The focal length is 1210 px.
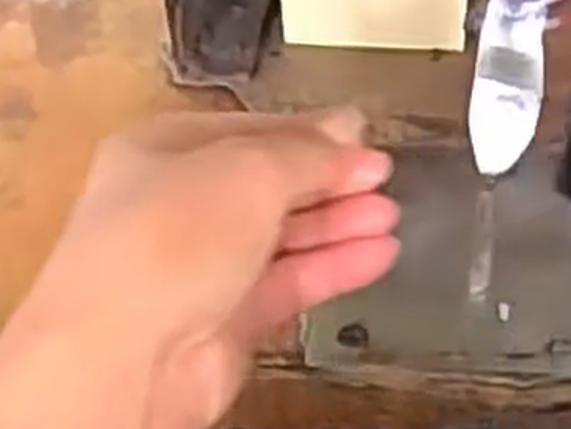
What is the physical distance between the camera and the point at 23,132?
54.0 centimetres

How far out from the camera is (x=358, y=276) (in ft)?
1.227

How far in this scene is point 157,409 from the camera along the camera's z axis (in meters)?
0.301

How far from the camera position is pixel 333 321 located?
0.430 metres

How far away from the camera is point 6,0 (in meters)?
0.635

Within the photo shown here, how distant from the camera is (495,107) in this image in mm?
353

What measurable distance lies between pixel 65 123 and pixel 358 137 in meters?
0.200

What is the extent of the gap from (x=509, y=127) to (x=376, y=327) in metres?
0.103

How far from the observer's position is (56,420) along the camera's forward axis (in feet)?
0.949

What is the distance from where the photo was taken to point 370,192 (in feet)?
1.246

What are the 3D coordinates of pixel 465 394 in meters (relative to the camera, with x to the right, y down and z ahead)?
(0.059, 0.060, 0.397)

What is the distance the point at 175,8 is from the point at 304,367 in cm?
19.8

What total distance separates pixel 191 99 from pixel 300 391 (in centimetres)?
19.3

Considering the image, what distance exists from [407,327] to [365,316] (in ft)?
0.052

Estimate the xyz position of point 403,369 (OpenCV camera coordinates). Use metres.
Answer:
(0.040, 0.052, 0.408)

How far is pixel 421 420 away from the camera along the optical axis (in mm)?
390

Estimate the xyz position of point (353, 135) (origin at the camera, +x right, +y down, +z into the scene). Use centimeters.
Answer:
(2.1, -2.4, 37.6)
